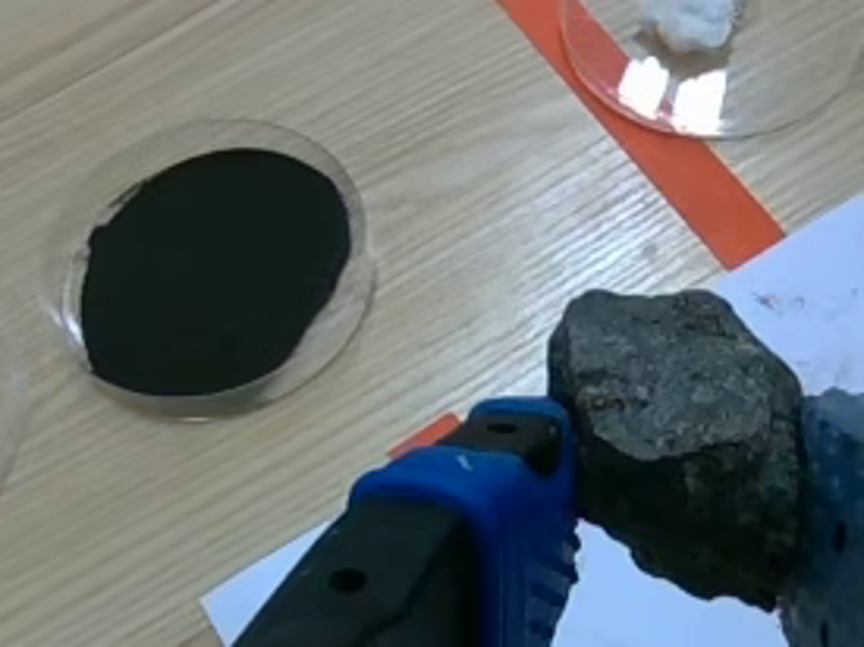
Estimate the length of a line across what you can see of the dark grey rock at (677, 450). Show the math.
Actual span ≈ 2.4 cm
Opposite edges: (579, 450), (802, 450)
Span in pixels = 802 - 579 = 223 px
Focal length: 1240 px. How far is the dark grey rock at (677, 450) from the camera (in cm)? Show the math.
Depth = focal length · actual span / span in pixels = 1240 · 2.4 / 223 = 13.3 cm
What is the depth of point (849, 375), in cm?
31.0
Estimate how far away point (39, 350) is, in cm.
32.7
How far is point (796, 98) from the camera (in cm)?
34.8
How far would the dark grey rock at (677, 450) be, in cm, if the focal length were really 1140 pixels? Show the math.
Depth = focal length · actual span / span in pixels = 1140 · 2.4 / 223 = 12.3 cm
